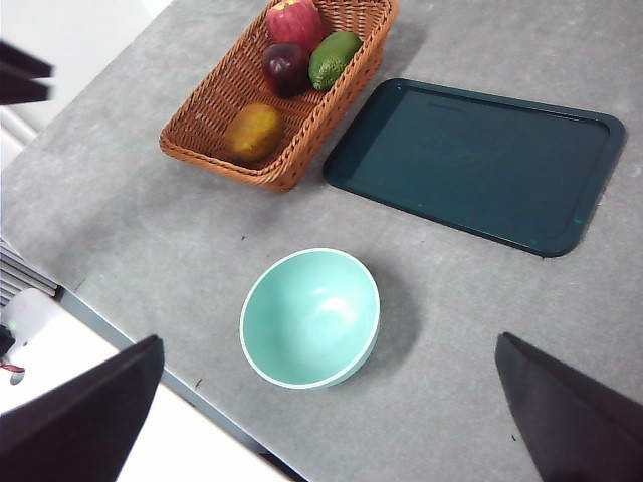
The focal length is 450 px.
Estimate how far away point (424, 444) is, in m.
0.342
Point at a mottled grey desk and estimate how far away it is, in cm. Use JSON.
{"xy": [152, 231], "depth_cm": 54.9}
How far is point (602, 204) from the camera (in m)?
0.394
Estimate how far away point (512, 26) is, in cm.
53.8
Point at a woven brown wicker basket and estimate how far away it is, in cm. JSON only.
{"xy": [332, 84], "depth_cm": 53.0}
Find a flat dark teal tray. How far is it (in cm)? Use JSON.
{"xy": [472, 162], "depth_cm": 45.4}
